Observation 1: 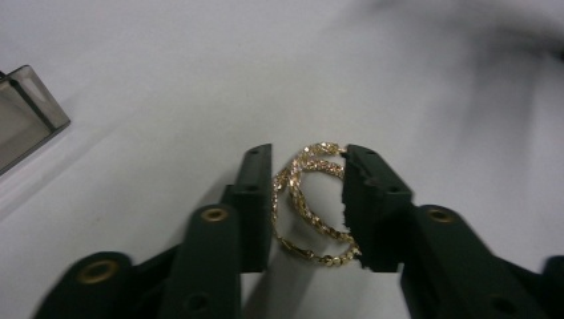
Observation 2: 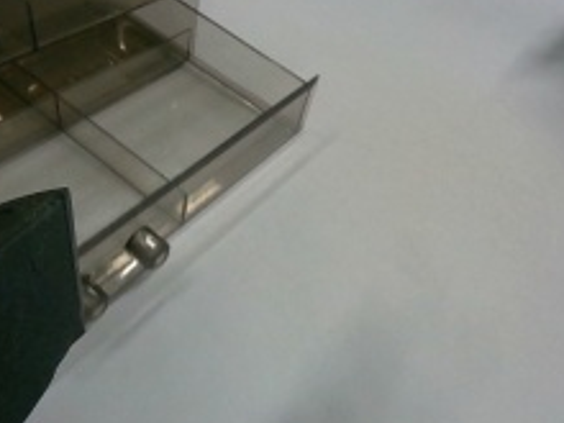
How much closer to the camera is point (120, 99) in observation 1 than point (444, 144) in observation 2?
14.2 centimetres
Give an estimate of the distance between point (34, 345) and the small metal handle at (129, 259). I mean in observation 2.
10.3 centimetres
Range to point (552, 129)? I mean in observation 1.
17.2 centimetres
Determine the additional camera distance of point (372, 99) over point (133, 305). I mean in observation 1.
10.0 centimetres
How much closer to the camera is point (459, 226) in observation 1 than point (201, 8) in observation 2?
24.0 centimetres
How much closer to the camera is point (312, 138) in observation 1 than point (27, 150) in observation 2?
8.0 centimetres
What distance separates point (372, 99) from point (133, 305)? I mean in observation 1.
14.1 centimetres
